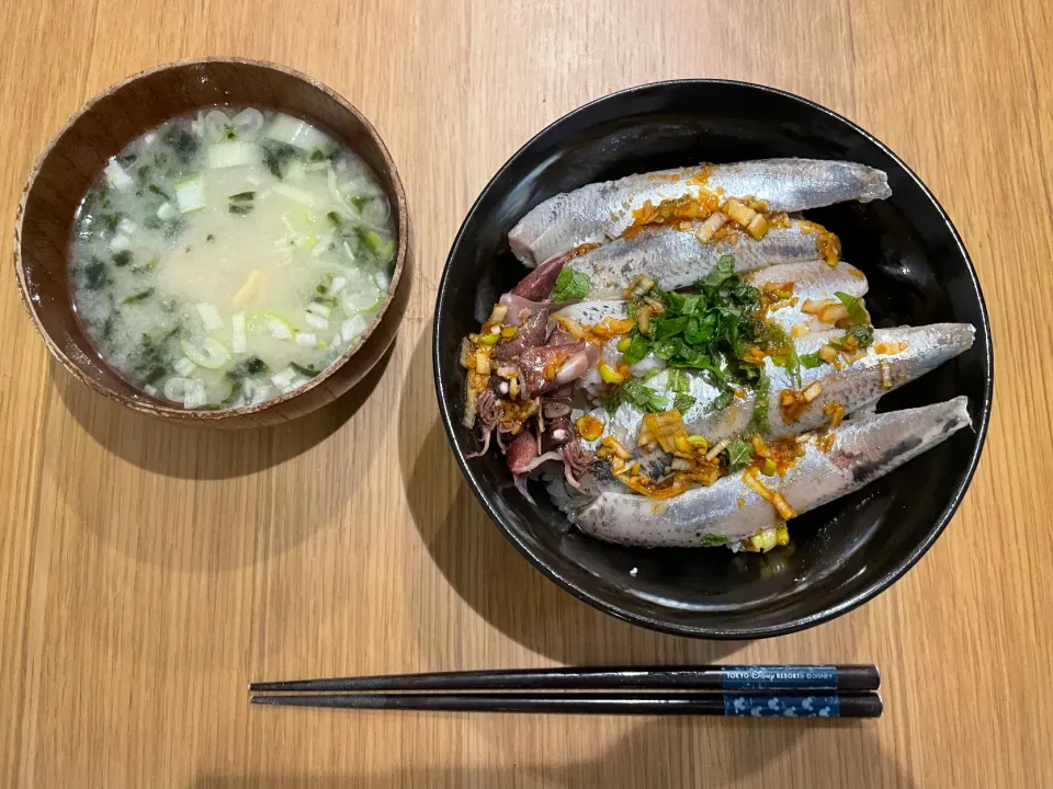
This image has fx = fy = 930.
camera to the black lacquer bowl near (898, 295) distance pls
Give it in centimeters. Just the number.
Answer:
31
camera to pixel (505, 648) distance pls
Give it in centimeters. Just the number.
Answer:
33
camera to the brown wooden soup bowl near (136, 121) distance pls
Give it in centimeters. Just the number.
Answer:
32
camera to the raw fish slice near (829, 379) distance pls
Give it in centimeters. Just the number.
Answer:
30
camera to the sardine fillet near (797, 486) distance pls
Give it in centimeters. Just the number.
Answer:
30
